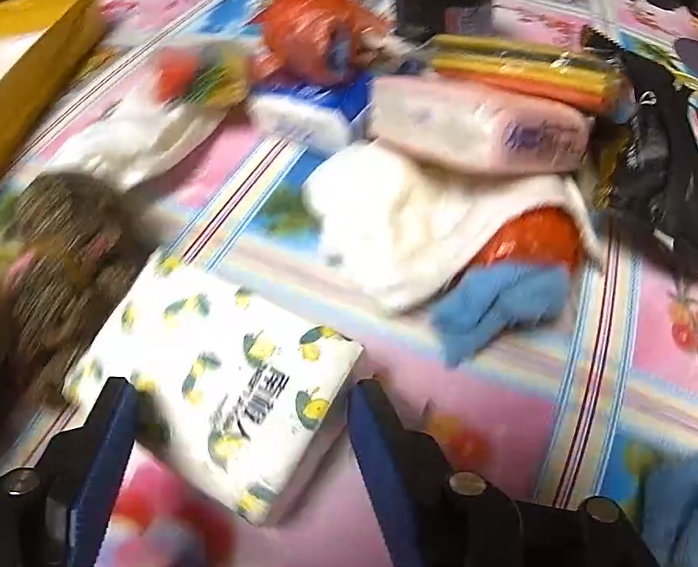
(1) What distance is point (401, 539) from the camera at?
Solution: Roughly 7.7 cm
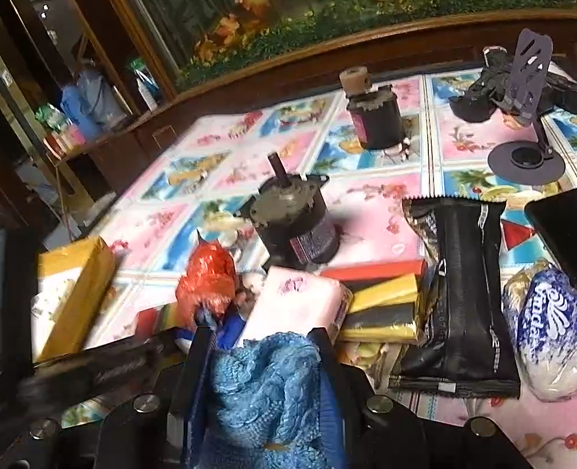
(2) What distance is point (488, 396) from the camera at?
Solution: Roughly 15.0 cm
